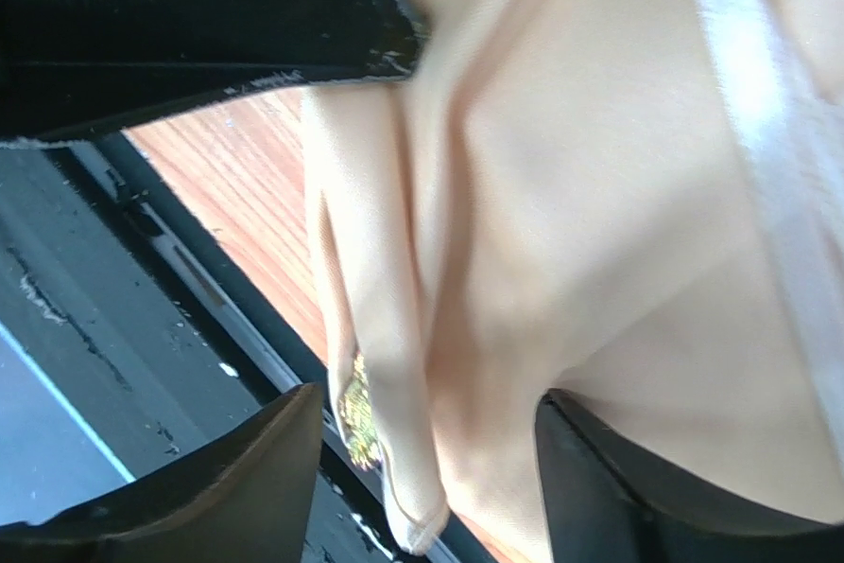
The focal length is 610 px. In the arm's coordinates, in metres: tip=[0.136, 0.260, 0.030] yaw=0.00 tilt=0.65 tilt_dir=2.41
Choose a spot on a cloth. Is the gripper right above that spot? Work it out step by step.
Cloth: pixel (546, 256)
Going straight down, the gripper lands at: (439, 385)
Offset right in the picture ≈ 0.021 m
Offset up in the picture ≈ 0.034 m
Picture right, in the arm's axes = (cos(yaw), sin(yaw)) = (cos(0.00), sin(0.00)) = (1.000, 0.000)
Picture up, in the arm's axes = (-sin(yaw), cos(yaw)) = (0.000, 1.000)
Move = offset right × picture right + offset up × picture up = 0.021 × (1.000, 0.000) + 0.034 × (0.000, 1.000) = (0.021, 0.034) m
New position = tip + move = (0.136, 0.260) + (0.021, 0.034) = (0.157, 0.294) m
Distance to move = √(0.021² + 0.034²) = 0.040 m
Lined up (within 0.02 m)? 0.040 ≥ 0.02, so no
